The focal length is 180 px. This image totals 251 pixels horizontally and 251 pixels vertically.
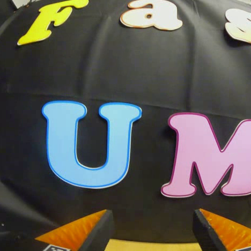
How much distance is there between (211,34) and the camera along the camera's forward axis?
508 millimetres

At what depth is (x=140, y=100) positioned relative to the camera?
50.1cm

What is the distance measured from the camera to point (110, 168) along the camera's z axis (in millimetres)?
506

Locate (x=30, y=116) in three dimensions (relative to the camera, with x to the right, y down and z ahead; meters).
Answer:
(-0.327, -0.038, 0.523)

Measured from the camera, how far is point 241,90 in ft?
1.55

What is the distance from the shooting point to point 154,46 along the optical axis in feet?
1.72

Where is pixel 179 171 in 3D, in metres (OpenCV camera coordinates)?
(0.164, 0.160, 0.495)

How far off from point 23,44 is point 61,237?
2.723ft

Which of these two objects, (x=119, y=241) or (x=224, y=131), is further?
(x=119, y=241)

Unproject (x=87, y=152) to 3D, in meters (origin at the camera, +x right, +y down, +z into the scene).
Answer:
(-0.117, 0.090, 0.512)

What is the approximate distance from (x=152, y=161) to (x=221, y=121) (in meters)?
0.26

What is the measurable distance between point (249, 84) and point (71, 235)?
0.65 m

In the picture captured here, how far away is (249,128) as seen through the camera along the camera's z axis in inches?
18.15

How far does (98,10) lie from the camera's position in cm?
59.2

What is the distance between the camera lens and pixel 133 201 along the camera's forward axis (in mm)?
520

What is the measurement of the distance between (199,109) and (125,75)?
258 mm

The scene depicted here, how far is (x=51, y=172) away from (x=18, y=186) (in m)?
0.19

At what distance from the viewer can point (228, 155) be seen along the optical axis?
1.572 feet

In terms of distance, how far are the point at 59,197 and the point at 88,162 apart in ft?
0.68
